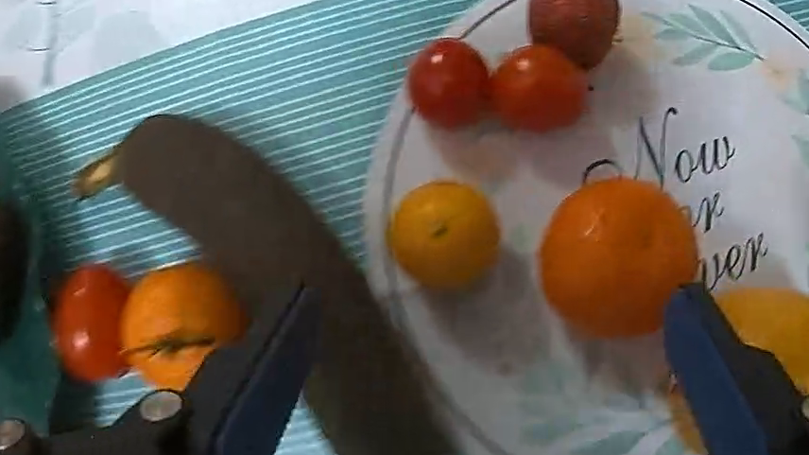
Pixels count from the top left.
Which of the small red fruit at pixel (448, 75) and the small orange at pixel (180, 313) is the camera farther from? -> the small red fruit
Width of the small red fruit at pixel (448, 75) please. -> roughly 0.025 metres
